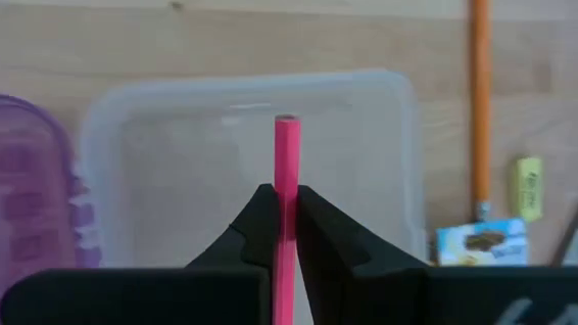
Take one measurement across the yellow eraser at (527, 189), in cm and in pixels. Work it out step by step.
Actual size ~ 4.4 cm
Edge pixels: (527, 157), (527, 221)
Apparent size = 221 - 157 = 64 px
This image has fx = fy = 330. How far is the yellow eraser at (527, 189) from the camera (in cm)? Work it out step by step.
Depth = focal length * actual size / apparent size = 330 * 4.4 / 64 = 22.7 cm
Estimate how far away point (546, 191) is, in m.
0.239
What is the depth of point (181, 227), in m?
0.145
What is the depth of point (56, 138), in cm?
12.4
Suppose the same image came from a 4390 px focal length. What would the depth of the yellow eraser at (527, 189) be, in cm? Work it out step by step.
Depth = focal length * actual size / apparent size = 4390 * 4.4 / 64 = 301.8 cm
